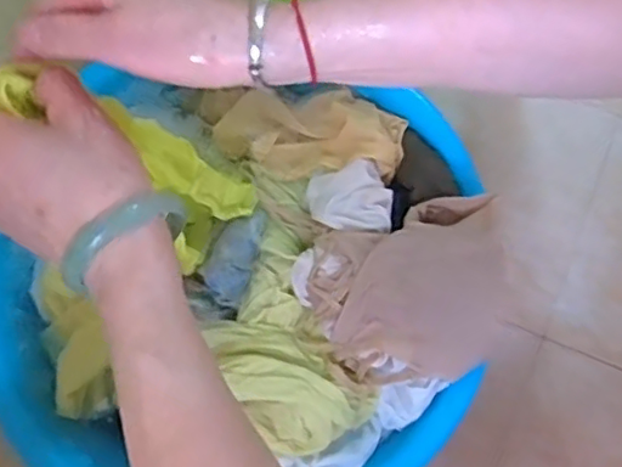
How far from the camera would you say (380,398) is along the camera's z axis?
658mm

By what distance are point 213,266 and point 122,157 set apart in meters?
0.35

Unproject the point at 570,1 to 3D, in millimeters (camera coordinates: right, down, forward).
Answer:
(114, -102, 305)

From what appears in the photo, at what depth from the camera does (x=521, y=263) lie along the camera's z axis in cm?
84.6

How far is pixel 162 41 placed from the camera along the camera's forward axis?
0.33 meters

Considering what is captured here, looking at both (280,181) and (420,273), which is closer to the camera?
(420,273)

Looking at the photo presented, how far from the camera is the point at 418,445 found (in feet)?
2.07

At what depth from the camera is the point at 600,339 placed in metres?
0.82

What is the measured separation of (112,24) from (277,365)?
0.38 metres

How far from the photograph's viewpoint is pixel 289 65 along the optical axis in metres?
0.33

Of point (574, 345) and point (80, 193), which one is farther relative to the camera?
point (574, 345)

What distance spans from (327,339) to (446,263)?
0.430 feet

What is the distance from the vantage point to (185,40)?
32.3 centimetres

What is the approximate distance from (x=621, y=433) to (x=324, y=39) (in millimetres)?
660

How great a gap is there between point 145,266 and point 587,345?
659mm

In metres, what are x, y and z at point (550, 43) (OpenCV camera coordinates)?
(0.109, -0.087, 0.316)

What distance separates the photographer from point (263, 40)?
32.4cm

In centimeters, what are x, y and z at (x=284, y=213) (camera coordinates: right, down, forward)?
(-2.6, -2.0, 69.7)

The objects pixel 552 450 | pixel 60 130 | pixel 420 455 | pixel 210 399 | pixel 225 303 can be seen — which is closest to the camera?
pixel 210 399

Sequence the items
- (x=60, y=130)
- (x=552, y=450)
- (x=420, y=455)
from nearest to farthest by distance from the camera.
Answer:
(x=60, y=130) < (x=420, y=455) < (x=552, y=450)

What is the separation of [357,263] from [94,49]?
35.2 centimetres

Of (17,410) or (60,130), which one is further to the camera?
(17,410)

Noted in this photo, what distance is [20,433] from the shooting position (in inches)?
25.40
